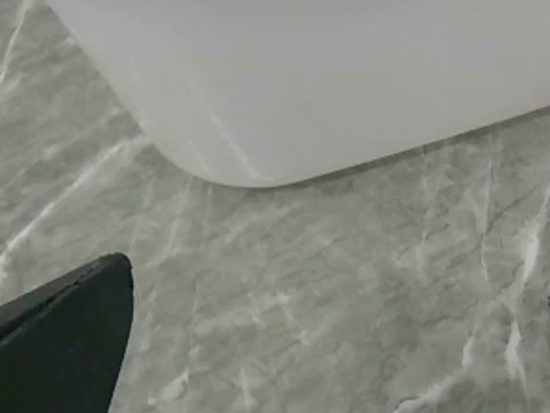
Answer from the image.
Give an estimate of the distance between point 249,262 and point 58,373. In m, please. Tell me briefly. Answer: approx 0.177 m
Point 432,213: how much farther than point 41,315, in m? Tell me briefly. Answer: Point 432,213 is 0.172 m farther back.
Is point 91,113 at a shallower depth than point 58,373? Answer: no
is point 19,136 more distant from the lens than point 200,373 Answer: yes
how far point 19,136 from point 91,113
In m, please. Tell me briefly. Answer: Around 0.036 m.
